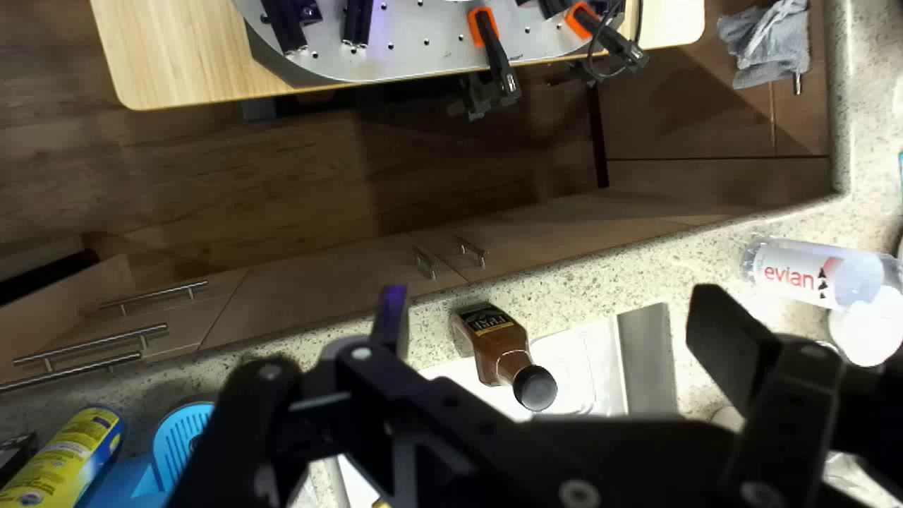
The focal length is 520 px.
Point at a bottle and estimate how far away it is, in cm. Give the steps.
Pixel: (497, 336)
Opposite edges: (477, 374), (528, 344)
Span in pixels = √((528 - 477)² + (374 - 344)²) = 59 px
Real span ≈ 6.6 cm
Distance from the camera = focal length × real span / span in pixels = 520 × 6.6 / 59 = 58.2 cm
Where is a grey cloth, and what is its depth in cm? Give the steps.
Pixel: (763, 34)
Opposite edges: (729, 52), (807, 33)
Span in pixels = √((807 - 729)² + (52 - 33)²) = 80 px
Real span ≈ 13.1 cm
Distance from the camera = focal length × real span / span in pixels = 520 × 13.1 / 80 = 85.2 cm
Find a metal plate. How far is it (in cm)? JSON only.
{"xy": [425, 30], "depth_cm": 56.0}
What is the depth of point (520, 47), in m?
0.59
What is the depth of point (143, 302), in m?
1.07
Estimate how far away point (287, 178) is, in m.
1.43
